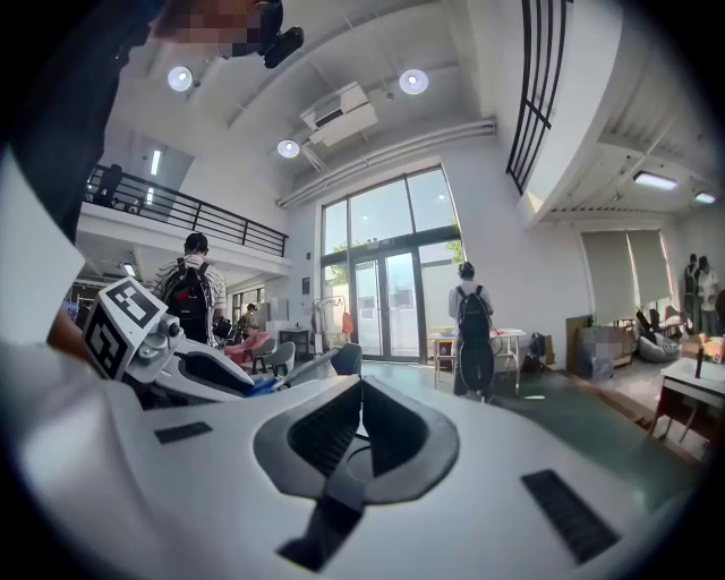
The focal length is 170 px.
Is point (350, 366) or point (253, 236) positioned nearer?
point (350, 366)

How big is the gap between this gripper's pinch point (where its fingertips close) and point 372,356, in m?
3.849

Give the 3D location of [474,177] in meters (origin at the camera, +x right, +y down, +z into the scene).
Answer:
(2.210, -2.305, 2.764)

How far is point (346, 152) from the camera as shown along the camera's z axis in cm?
405.1

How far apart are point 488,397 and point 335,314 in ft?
11.492

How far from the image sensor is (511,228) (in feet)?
7.900

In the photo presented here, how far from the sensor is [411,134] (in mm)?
3231

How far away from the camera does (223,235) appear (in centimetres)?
322.7

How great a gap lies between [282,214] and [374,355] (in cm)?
483.3

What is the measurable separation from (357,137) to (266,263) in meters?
4.197

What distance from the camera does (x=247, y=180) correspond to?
3.610 m

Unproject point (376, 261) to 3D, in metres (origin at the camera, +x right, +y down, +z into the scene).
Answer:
(0.256, -0.671, 3.882)

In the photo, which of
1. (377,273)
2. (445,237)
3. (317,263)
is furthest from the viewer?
(317,263)

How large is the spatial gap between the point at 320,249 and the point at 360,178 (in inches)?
87.10

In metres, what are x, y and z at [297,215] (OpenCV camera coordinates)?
(-2.125, -2.328, 4.885)

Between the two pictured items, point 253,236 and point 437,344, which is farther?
point 253,236

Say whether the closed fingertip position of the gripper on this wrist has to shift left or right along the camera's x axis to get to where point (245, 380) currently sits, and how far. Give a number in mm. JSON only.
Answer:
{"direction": "left", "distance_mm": 143}

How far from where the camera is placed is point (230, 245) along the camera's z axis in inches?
126.47

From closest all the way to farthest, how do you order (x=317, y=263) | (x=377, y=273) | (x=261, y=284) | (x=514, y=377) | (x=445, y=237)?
(x=514, y=377), (x=445, y=237), (x=377, y=273), (x=317, y=263), (x=261, y=284)

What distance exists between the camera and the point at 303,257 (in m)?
4.573

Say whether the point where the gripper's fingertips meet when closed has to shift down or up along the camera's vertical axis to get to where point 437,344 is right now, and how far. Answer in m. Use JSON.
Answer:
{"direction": "down", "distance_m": 0.708}

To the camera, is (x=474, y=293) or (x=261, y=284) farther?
(x=261, y=284)

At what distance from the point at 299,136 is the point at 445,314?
17.643 ft

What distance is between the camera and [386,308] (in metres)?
3.659

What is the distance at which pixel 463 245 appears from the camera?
282.0 cm

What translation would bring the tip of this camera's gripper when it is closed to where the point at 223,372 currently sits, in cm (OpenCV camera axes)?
(-16.8, 4.8, 5.7)

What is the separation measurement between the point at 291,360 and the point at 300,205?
4836mm
